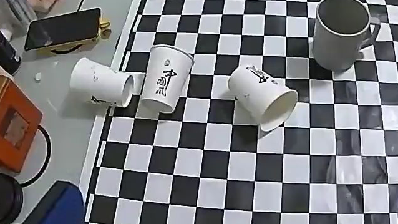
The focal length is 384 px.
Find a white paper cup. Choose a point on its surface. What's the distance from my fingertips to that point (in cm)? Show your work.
Where the fingertips would meet: at (238, 172), depth: about 13.1 cm
White paper cup: at (262, 97), depth: about 53.0 cm
Forward = object depth - fingertip depth = 53.0 - 13.1 = 39.9 cm
Right of the fingertips: about 3.3 cm
Down from the fingertips: about -0.1 cm
Distance = sqrt(forward^2 + right^2 + down^2) = sqrt(39.9^2 + 3.3^2 + (-0.1)^2) = 40.0 cm
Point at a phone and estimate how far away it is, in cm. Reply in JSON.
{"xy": [63, 28], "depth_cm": 68.3}
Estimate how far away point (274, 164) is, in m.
0.542
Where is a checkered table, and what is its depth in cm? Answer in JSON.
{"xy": [298, 211], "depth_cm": 50.0}
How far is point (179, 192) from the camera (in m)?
0.524
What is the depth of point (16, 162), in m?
0.535
